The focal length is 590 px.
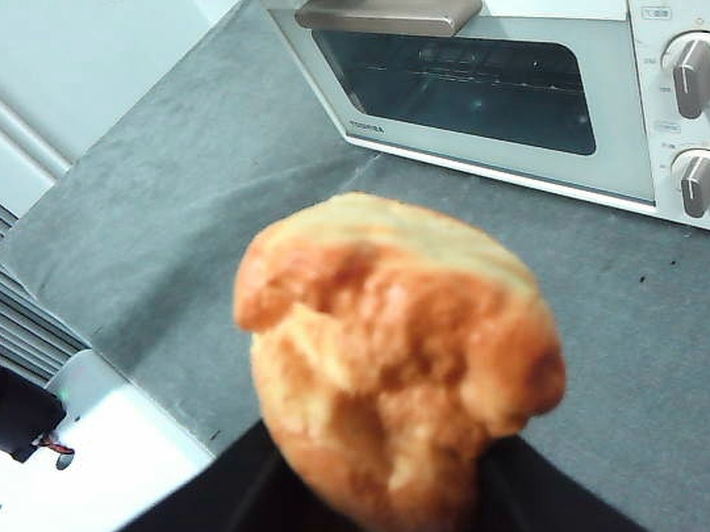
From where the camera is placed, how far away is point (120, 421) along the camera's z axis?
51.9cm

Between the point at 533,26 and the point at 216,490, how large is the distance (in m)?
0.30

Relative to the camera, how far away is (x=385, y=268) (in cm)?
8.3

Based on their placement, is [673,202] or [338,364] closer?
[338,364]

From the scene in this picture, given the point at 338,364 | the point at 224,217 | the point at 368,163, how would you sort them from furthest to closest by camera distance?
the point at 224,217 > the point at 368,163 > the point at 338,364

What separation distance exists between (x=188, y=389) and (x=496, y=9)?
0.38m

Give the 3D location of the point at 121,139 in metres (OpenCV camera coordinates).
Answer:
(-0.328, -0.178, 0.848)

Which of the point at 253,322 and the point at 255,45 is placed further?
the point at 255,45

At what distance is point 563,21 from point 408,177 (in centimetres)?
25.5

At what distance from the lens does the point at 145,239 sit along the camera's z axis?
0.67 meters

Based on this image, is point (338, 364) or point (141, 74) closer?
point (338, 364)

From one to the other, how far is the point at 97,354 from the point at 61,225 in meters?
0.27

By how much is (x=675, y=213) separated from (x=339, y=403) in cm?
35.0

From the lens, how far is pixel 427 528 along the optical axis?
8.2 centimetres

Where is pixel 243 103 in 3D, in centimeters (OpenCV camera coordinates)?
(-14.2, -20.8, 76.2)

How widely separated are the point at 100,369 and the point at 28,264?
264mm

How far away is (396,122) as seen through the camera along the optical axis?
50.4 cm

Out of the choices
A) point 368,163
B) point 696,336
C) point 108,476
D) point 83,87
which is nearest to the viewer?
point 696,336

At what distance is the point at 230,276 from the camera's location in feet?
1.87

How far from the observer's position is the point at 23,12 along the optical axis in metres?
1.36

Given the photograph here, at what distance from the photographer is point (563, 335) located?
387mm

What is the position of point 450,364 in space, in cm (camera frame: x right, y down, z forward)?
(1.3, 1.4, 8.1)

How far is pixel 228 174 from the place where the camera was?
678 mm
